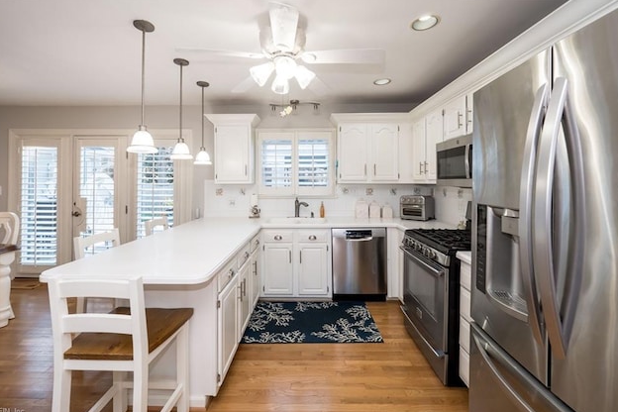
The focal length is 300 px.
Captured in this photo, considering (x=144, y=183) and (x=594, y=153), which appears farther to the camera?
(x=144, y=183)

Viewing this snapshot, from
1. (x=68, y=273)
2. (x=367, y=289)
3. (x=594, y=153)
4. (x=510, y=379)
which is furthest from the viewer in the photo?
(x=367, y=289)

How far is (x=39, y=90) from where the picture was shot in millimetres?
3539

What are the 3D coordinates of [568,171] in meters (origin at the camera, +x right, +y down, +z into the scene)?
(0.73, -0.10, 0.84)

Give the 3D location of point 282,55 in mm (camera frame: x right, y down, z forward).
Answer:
(-159, -908, 1809)

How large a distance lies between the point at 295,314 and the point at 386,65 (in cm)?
261

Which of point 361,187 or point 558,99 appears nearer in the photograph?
point 558,99

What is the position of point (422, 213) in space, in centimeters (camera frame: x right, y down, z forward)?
(135, 9, 356)

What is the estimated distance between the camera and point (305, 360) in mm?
2283

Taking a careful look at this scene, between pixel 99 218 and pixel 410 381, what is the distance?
170 inches

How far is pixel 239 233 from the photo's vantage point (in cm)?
268

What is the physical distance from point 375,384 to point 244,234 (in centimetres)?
153

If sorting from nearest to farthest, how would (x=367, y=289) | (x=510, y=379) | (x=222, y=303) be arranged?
1. (x=510, y=379)
2. (x=222, y=303)
3. (x=367, y=289)

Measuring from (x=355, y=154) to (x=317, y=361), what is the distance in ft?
7.91

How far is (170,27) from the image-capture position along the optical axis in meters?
2.12

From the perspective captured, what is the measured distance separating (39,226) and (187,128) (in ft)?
8.22

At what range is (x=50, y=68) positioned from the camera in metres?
2.89

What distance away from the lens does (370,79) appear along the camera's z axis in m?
3.18

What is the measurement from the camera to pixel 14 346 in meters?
2.45

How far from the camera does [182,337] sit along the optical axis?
1632mm

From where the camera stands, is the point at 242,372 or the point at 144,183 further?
the point at 144,183

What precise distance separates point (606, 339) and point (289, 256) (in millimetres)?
2842

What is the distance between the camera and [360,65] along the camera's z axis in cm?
279
